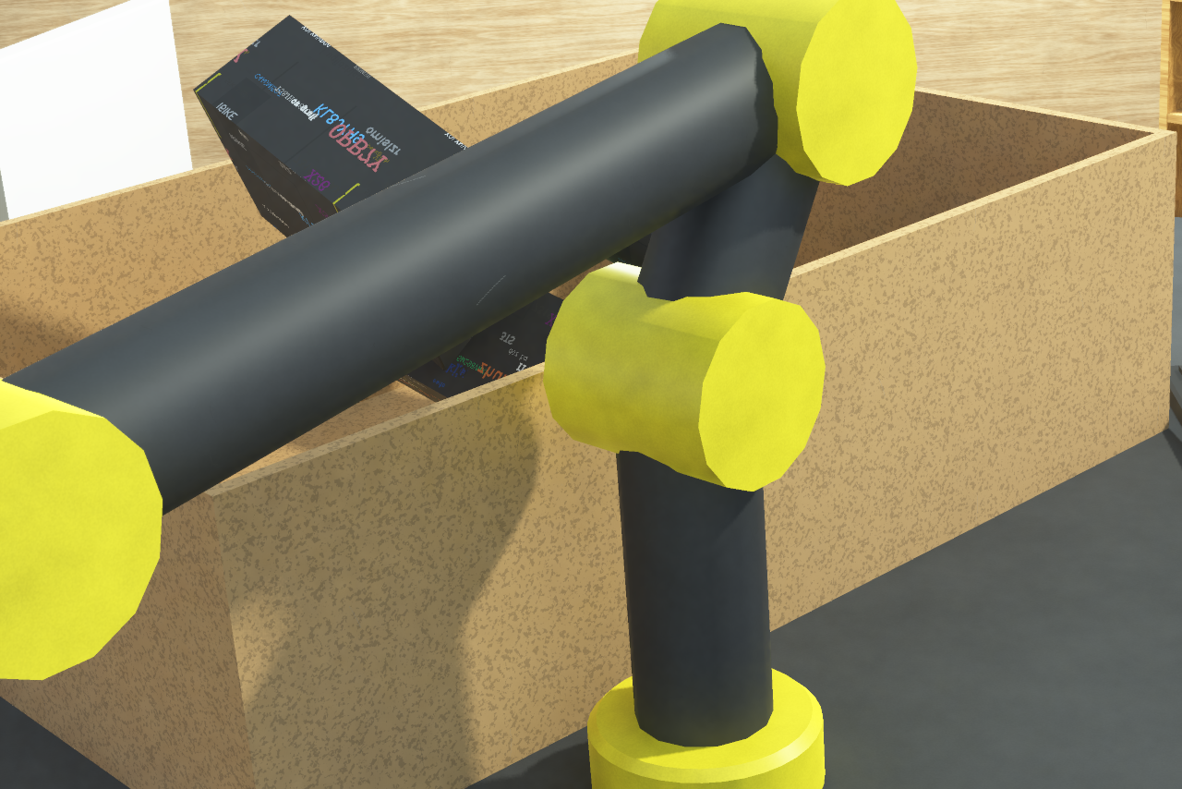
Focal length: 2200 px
**Question:** Tell me the distance between the camera and the surface at column 1107, row 204.
A) 811 millimeters
B) 1139 millimeters
**Answer:** B

**Question:** i need the depth for the surface at column 1031, row 242
A) 1104 millimeters
B) 519 millimeters
**Answer:** A

**Question:** In this picture, how far from the camera is the surface at column 319, row 94?
A) 2094 millimeters
B) 1058 millimeters
C) 534 millimeters
D) 4146 millimeters
**Answer:** B

